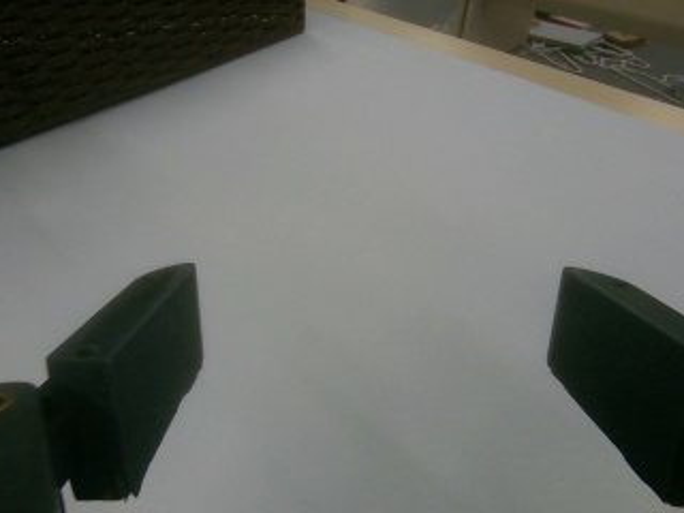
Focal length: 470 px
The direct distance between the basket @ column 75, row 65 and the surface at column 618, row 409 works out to 414 millimeters.
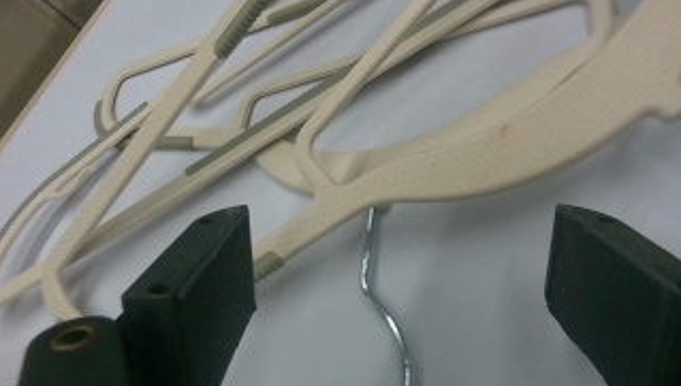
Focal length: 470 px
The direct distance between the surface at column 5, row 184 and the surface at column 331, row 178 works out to 271 millimeters.
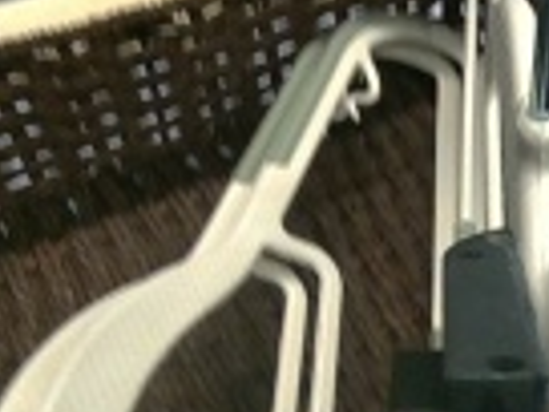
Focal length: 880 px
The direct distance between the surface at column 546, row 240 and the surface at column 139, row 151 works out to 238 millimeters.
